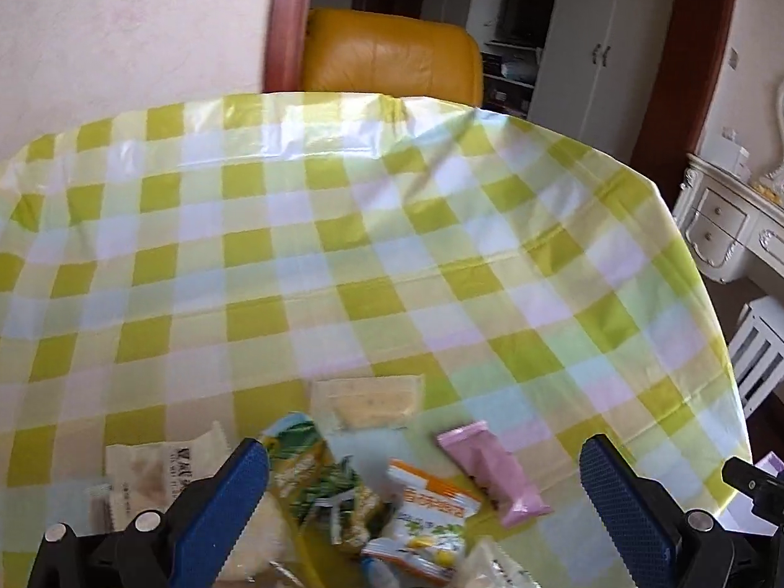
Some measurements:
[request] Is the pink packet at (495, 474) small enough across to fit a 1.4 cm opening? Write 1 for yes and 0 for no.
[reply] 0
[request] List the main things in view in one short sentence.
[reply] Several wrapped snack packets lie on a checked tablecloth, with gripper fingers in front and a chair, cabinet and white dresser behind.
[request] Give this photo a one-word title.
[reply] Snacks
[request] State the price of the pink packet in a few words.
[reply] Can't tell from the photo.
